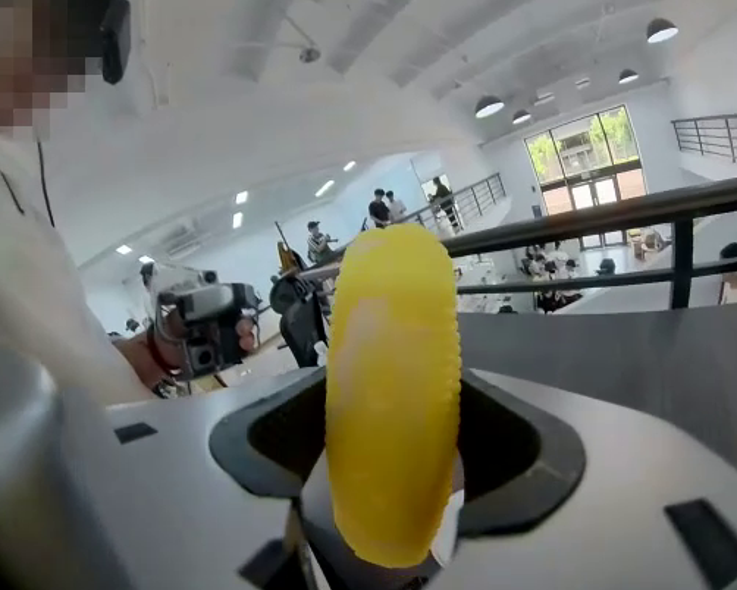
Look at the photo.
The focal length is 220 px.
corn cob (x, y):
(391, 335)
